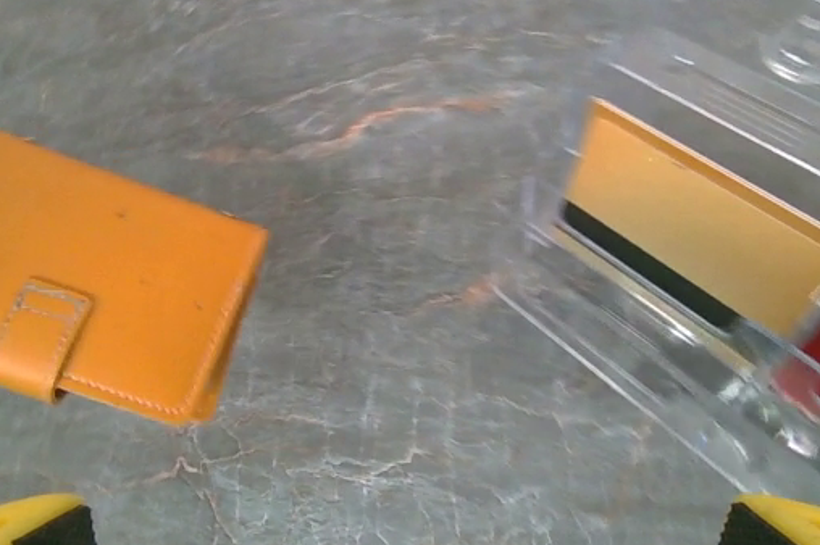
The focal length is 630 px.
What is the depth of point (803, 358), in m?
0.189
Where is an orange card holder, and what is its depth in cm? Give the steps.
Pixel: (76, 279)
Opposite edges: (23, 393), (106, 171)
Size in pixels = sqrt((106 - 23)**2 + (393 - 171)**2) = 237 px
Real size ~ 7.7 cm
Depth = focal length * real size / size in pixels = 630 * 7.7 / 237 = 20.5 cm
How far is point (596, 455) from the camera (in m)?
0.235
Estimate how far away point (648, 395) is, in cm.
23.8
